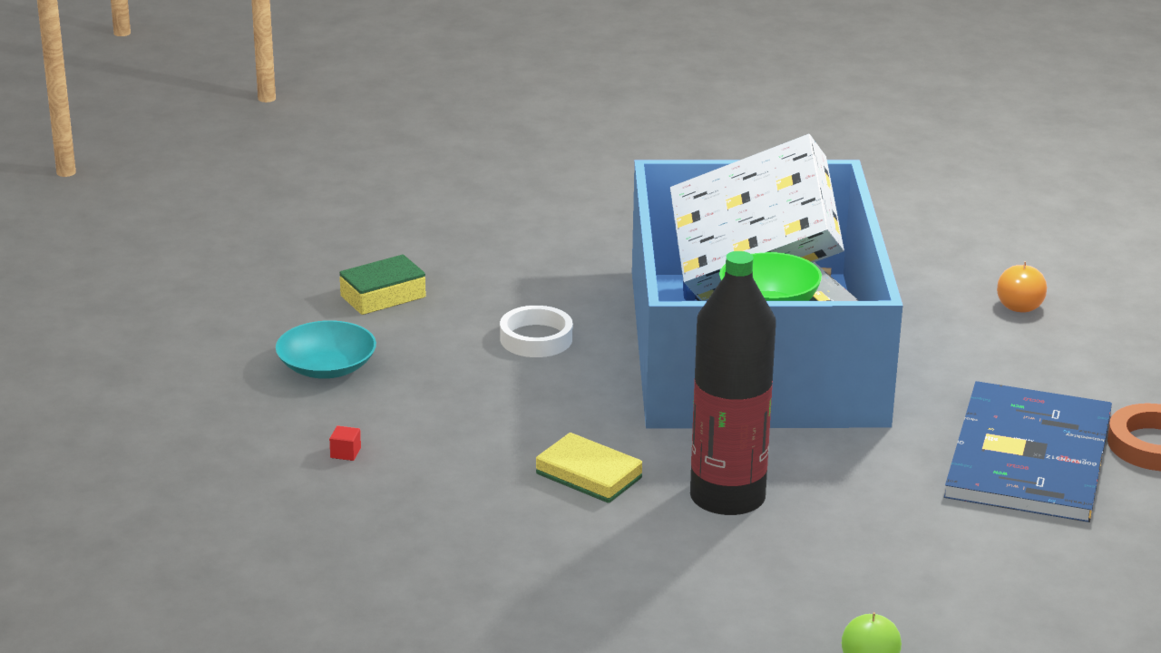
- Does the sponge @ (382, 284) lie farther from the camera than pixel (565, 516)? Answer in JSON.
- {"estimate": true}
- How far are the block @ (345, 443) and the bowl @ (326, 348) from each other? Give it in metres. Answer in JSON.
- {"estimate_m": 0.26}
- Depth reading at the bottle @ (733, 394)? Give it in metres. Answer in JSON.
- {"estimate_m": 2.55}
- what's the gap in depth from pixel (1101, 578) to pixel (676, 285)
Give it in metres. Answer in JSON.
- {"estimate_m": 0.57}
- Now find how far the sponge @ (382, 284) is from pixel (854, 450). Give it in metres. Answer in JSON.
- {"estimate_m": 0.68}
- What distance separates the block @ (345, 443) from the camera? Give it in metres. Answer in JSON.
- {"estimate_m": 2.71}
- Give me the direct distance from pixel (565, 516) to the bottle @ (733, 394). Give it in metres. Answer in JSON.
- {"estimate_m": 0.25}
